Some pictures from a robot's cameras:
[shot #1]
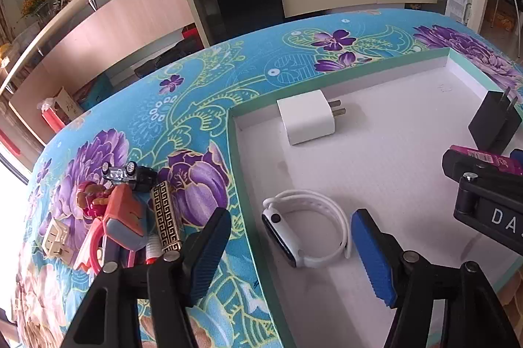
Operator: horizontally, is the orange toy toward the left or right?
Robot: left
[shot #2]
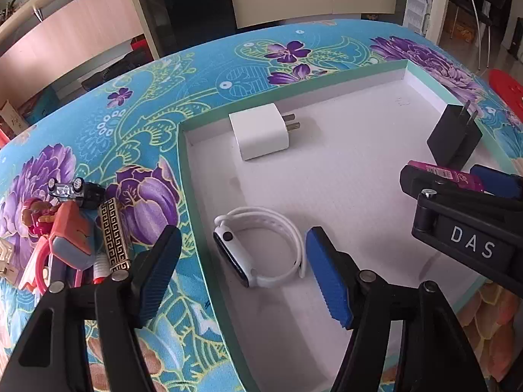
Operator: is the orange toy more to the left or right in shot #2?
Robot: left
